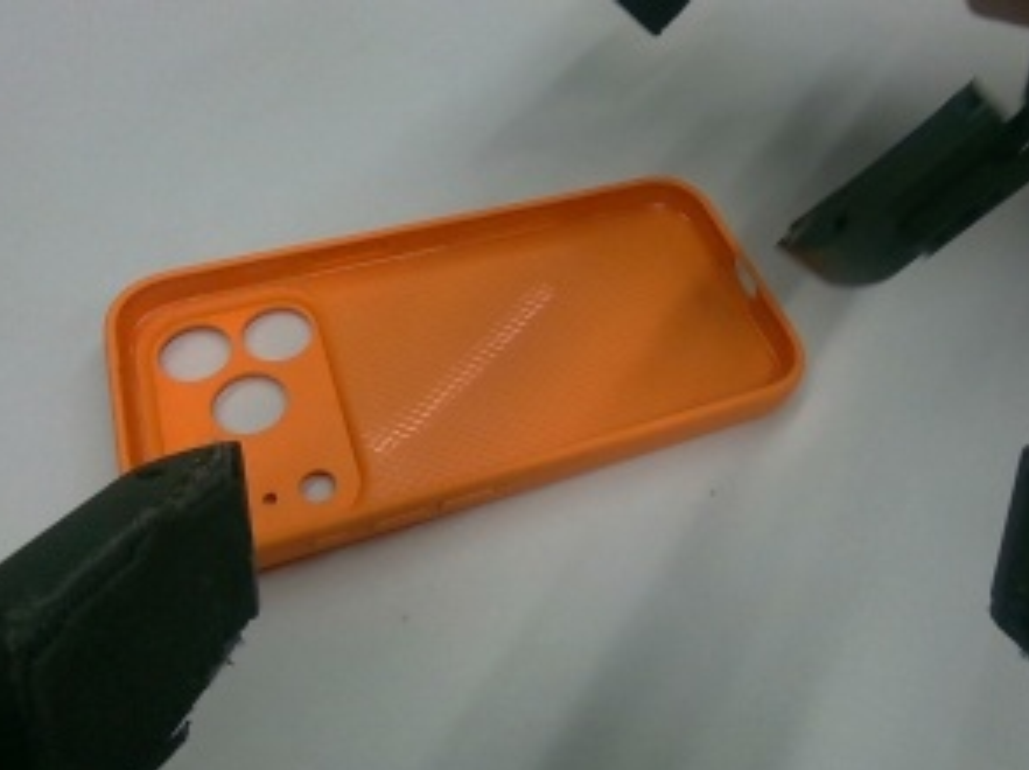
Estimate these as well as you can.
Q: how long is the thing, the case
A rough figure will do.
A: 159mm
